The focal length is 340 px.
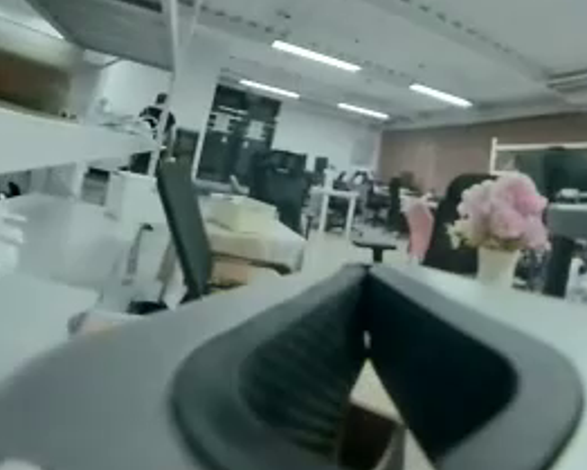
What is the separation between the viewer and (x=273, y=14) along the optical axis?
3663 millimetres

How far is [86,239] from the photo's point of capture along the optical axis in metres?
1.26

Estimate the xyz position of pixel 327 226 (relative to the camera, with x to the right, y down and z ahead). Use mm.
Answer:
(523, -128, 5475)

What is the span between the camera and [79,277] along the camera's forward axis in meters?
0.92

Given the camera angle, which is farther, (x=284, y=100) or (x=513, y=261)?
(x=284, y=100)

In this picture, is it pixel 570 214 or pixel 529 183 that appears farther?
pixel 529 183

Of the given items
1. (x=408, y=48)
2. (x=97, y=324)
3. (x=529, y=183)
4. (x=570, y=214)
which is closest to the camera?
(x=570, y=214)

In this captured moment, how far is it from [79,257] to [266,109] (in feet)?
14.37

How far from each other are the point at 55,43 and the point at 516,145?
5432 mm

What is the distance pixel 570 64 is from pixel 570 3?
162.7cm

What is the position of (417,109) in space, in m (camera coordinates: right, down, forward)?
(1.892, -1.853, 4.721)

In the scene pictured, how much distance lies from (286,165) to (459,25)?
98.96 inches

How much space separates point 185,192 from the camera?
1.10 meters

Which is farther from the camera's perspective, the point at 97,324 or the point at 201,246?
the point at 201,246

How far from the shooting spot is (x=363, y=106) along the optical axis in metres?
4.67

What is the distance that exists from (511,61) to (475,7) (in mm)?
1228

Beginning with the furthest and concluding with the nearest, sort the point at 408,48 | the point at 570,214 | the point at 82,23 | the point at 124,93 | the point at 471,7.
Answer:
1. the point at 124,93
2. the point at 408,48
3. the point at 471,7
4. the point at 82,23
5. the point at 570,214

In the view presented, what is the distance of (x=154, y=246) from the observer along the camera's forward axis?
209.6cm

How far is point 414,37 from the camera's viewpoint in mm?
3430

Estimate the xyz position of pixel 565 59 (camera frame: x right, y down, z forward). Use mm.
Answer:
(3457, -1967, 3043)

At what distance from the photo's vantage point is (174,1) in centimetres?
83.0

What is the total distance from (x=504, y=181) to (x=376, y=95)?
4647 mm

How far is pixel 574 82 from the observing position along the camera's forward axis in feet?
10.75
